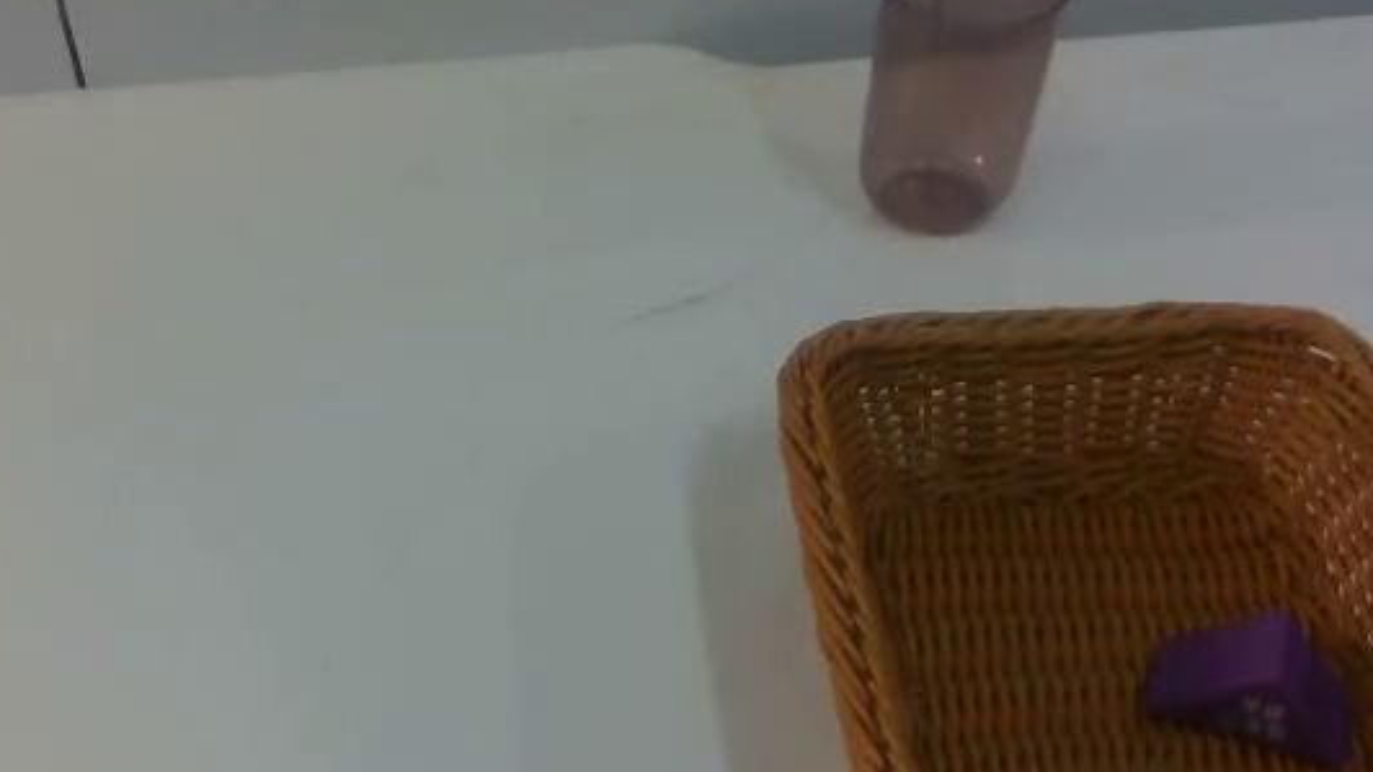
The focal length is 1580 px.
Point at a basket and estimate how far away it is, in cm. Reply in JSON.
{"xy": [855, 651], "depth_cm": 44.2}
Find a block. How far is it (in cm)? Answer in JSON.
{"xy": [1258, 685], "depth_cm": 47.1}
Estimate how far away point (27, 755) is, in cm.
49.6
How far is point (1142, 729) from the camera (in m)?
0.494
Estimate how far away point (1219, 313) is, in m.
0.532
